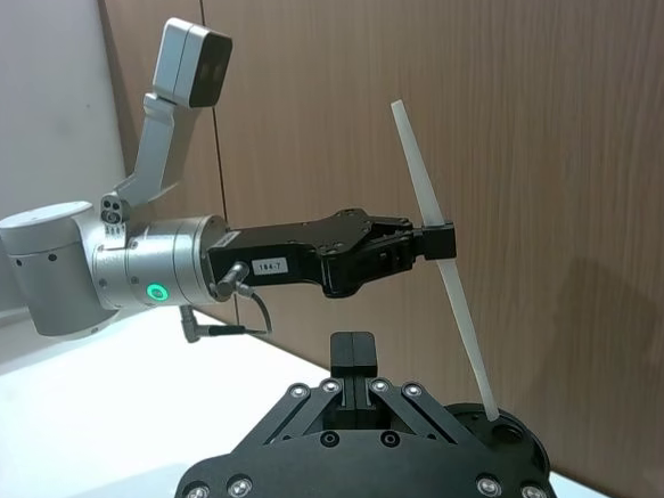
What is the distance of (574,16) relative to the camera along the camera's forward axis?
313mm

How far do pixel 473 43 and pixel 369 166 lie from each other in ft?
0.512

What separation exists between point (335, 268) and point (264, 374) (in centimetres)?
39.8

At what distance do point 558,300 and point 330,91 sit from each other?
0.305 m

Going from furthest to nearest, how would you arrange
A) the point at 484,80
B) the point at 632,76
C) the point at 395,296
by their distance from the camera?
the point at 395,296 → the point at 484,80 → the point at 632,76

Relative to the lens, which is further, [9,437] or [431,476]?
[9,437]

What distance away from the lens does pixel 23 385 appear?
0.609m

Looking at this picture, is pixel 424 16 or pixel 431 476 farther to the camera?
pixel 424 16

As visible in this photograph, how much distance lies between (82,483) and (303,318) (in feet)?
1.006

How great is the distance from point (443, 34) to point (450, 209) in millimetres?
153

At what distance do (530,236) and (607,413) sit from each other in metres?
0.155

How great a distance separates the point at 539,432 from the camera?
41.4 cm

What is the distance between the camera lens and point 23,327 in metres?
0.796

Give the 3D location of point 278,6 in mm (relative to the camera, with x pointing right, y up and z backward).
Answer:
(-61, 277, -501)

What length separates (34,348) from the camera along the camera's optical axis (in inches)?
28.29

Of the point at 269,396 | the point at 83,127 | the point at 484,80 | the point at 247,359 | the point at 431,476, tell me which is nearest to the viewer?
the point at 431,476

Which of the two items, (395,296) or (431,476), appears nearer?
(431,476)

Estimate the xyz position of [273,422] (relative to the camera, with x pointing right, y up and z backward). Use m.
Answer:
(-0.017, -0.051, -0.132)

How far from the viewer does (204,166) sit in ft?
2.269

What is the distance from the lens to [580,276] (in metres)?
0.355

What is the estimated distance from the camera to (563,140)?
0.339 metres

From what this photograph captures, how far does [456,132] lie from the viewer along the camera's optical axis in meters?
0.396

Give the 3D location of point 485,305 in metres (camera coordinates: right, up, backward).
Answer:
(0.143, -0.053, -0.420)
